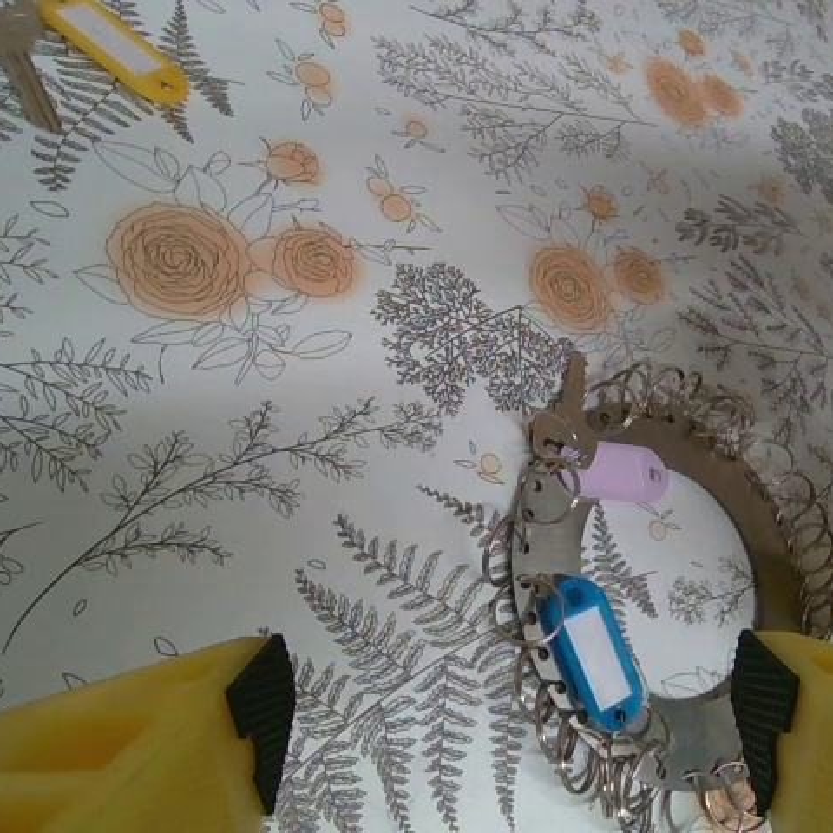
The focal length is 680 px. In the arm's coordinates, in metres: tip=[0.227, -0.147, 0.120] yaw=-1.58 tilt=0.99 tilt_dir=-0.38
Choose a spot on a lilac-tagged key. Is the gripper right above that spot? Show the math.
Lilac-tagged key: pixel (623, 472)
Going straight down, the gripper lands at: (316, 701)
Offset right in the image ≈ 0.107 m
Offset up in the image ≈ 0.082 m
Image right, in the arm's axes = (cos(yaw), sin(yaw)) = (cos(-1.58), sin(-1.58)) = (-0.009, -1.000)
Image up, in the arm's axes = (-sin(yaw), cos(yaw)) = (1.000, -0.009)
Move = offset right × image right + offset up × image up = 0.107 × (-0.009, -1.000) + 0.082 × (1.000, -0.009) = (0.081, -0.108) m
New position = tip + move = (0.227, -0.147) + (0.081, -0.108) = (0.308, -0.255) m
Length of the move = √(0.081² + (-0.108)²) = 0.135 m
Lined up (within 0.02 m)? 0.135 ≥ 0.02, so no
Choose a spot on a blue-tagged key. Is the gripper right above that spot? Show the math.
Blue-tagged key: pixel (592, 658)
Going straight down, the gripper lands at: (316, 701)
Offset right in the image ≈ 0.083 m
Offset up in the image ≈ 0.014 m
Image right, in the arm's axes = (cos(yaw), sin(yaw)) = (cos(-1.58), sin(-1.58)) = (-0.009, -1.000)
Image up, in the arm's axes = (-sin(yaw), cos(yaw)) = (1.000, -0.009)
Move = offset right × image right + offset up × image up = 0.083 × (-0.009, -1.000) + 0.014 × (1.000, -0.009) = (0.013, -0.083) m
New position = tip + move = (0.227, -0.147) + (0.013, -0.083) = (0.240, -0.230) m
Length of the move = √(0.013² + (-0.083)²) = 0.084 m
Lined up (within 0.02 m)? 0.084 ≥ 0.02, so no
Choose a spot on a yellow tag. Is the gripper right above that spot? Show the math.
Yellow tag: pixel (125, 61)
Going straight down, the gripper lands at: (316, 701)
Offset right in the image ≈ -0.086 m
Offset up in the image ≈ 0.189 m
Image right, in the arm's axes = (cos(yaw), sin(yaw)) = (cos(-1.58), sin(-1.58)) = (-0.009, -1.000)
Image up, in the arm's axes = (-sin(yaw), cos(yaw)) = (1.000, -0.009)
Move = offset right × image right + offset up × image up = -0.086 × (-0.009, -1.000) + 0.189 × (1.000, -0.009) = (0.190, 0.084) m
New position = tip + move = (0.227, -0.147) + (0.190, 0.084) = (0.417, -0.063) m
Length of the move = √(0.190² + 0.084²) = 0.208 m
Lined up (within 0.02 m)? 0.208 ≥ 0.02, so no
